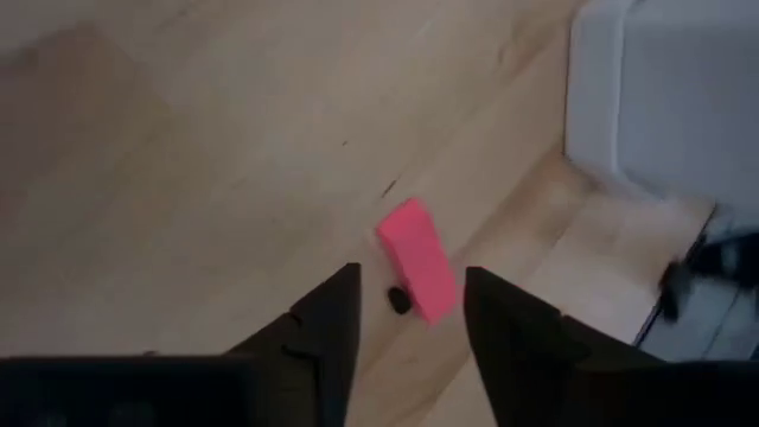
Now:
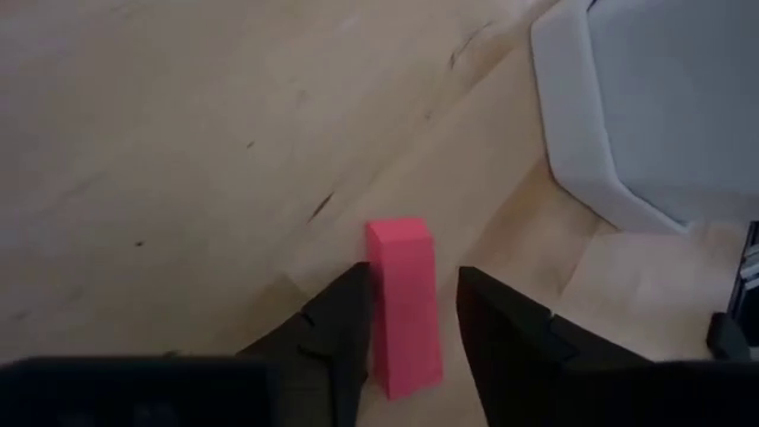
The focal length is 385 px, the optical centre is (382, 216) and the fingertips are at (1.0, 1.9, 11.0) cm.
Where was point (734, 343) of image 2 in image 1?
[681, 282]
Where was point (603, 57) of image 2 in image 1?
[630, 62]
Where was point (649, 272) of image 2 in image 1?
[628, 227]
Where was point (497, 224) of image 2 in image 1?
[512, 196]
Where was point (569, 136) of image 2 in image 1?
[586, 125]
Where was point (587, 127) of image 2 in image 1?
[602, 121]
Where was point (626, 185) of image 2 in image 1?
[625, 172]
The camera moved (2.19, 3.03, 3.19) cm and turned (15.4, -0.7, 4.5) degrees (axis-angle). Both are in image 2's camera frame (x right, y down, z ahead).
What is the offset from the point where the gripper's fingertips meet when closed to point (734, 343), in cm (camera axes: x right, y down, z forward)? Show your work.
Match in image 1: (681, 282)
Lens distortion: small
With the camera's turn undone = (681, 282) rotated by (-15.4, 0.7, -4.5) degrees = (722, 370)
Disparity in y = 370 − 343 = 27 px
Pixels from centre = 370 − 216 = 154 px
Depth = (focal length × move down − pixels from centre × move ahead) / disparity = (385 × 3.03 − 154 × 3.19) / 27 = (1166.55 − 491.26) / 27 = 675.29 / 27 = 25.0 cm
Right of the camera ≈ 23.2 cm
Down from the camera ≈ 8.4 cm
Offset = (right, down, depth) − fingertips = (23.2, 8.4, 25.0) − (1.0, 1.9, 11.0) = (22.2, 6.5, 14.0) cm
Between the fingers? no
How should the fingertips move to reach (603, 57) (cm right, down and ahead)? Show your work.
Match in image 1: (630, 62)
Lens distortion: small
With the camera's turn undone = (630, 62) rotated by (-15.4, 0.7, -4.5) degrees = (610, 155)
Disparity in y = 155 − 57 = 98 px
Pixels from centre = 155 − 216 = -61 px
Depth = (focal length × move down − pixels from centre × move ahead) / disparity = (385 × 3.03 − (-61) × 3.19) / 98 = (1166.55 − (-194.59)) / 98 = 1361.14 / 98 = 13.9 cm
Right of the camera = (x − centre x) × depth / focal length = (603 − 382) × 13.9 / 385 = 8.0 cm
Down from the camera = (y − centre y) × depth / focal length = (57 − 216) × 13.9 / 385 = -5.7 cm
Offset = (right, down, depth) − fingertips = (8.0, -5.7, 13.9) − (1.0, 1.9, 11.0) = (7.0, -7.6, 2.9) cm
Between the fingers? no
